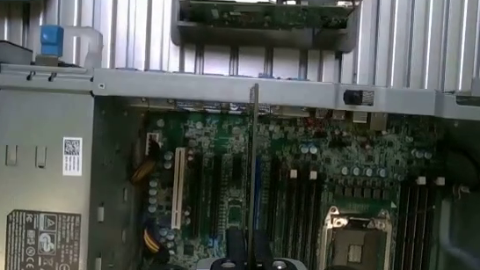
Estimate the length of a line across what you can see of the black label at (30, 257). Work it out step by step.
Physical span ≈ 4.8 cm
Edges: (5, 256), (78, 259)
Span in pixels = √((78 − 5)² + (259 − 256)²) = 73 px
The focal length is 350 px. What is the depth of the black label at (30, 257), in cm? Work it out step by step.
Distance = focal length × physical span / span in pixels = 350 × 4.8 / 73 = 23.0 cm
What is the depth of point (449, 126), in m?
0.36
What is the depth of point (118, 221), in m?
0.30
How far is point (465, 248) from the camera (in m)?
0.35
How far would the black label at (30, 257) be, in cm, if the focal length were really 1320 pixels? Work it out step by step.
Distance = focal length × physical span / span in pixels = 1320 × 4.8 / 73 = 86.8 cm
